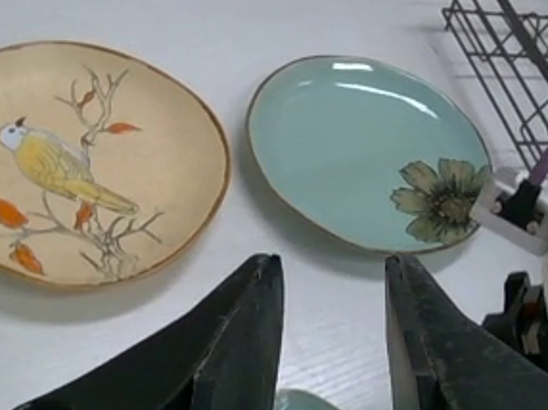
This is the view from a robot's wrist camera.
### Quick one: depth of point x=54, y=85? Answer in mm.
532

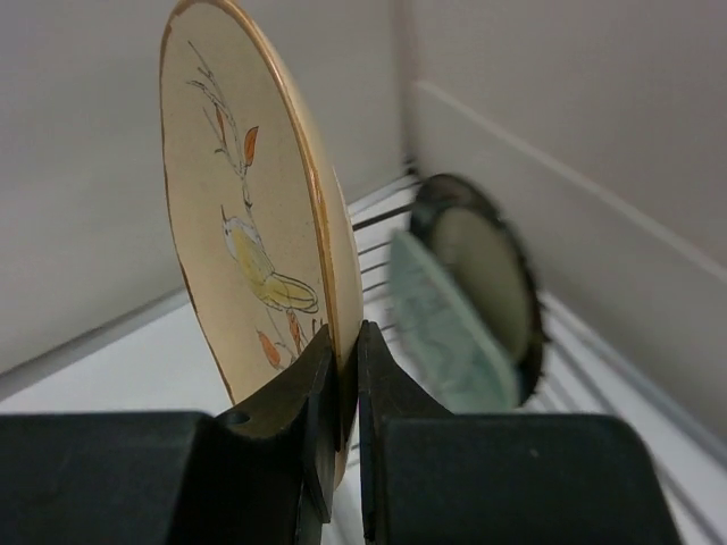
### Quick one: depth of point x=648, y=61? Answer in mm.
344

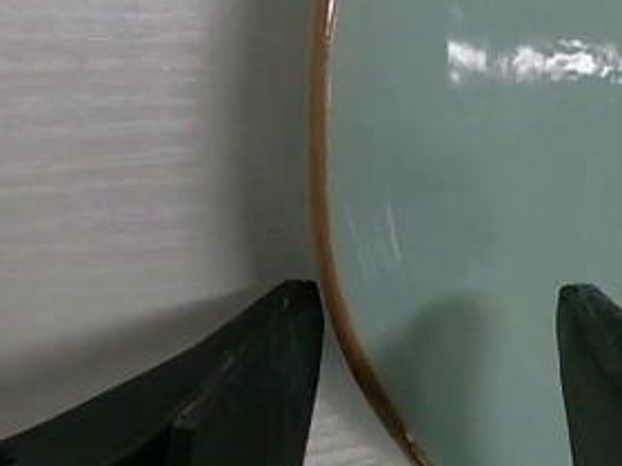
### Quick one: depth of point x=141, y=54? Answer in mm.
131

